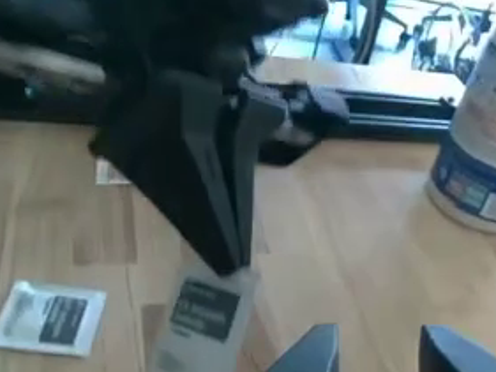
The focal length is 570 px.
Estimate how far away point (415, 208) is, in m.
0.55
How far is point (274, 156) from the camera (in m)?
0.34
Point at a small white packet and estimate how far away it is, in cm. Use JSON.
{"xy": [48, 319], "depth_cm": 35.8}
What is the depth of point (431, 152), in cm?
64.5
